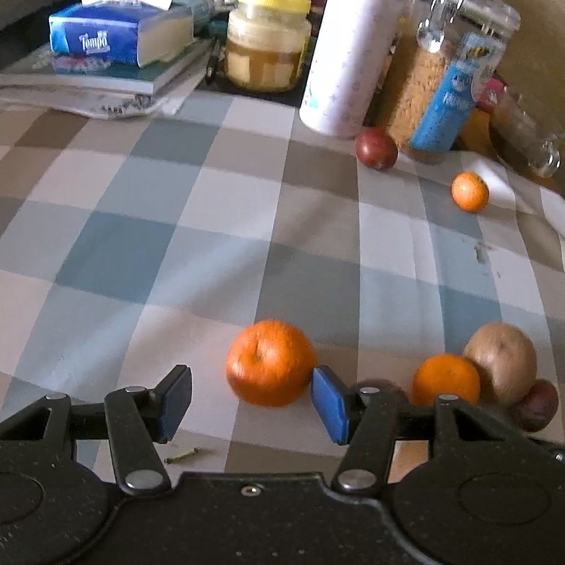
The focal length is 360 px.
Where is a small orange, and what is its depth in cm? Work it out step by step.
Pixel: (272, 360)
Endpoints: (252, 403), (288, 323)
Size in the image = sqrt((288 - 252)^2 + (403 - 323)^2) = 88 px
Physical size: about 4.2 cm
Distance from the camera = focal length * physical size / size in the image = 360 * 4.2 / 88 = 17.2 cm
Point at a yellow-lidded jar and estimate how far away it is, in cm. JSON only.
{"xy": [269, 30], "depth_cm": 29.0}
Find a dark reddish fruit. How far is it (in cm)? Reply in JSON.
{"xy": [376, 148], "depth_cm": 28.2}
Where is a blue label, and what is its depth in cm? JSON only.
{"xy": [463, 83], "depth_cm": 23.9}
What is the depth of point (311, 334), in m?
0.21
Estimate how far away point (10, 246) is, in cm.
21.3
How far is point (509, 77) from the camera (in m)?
1.01
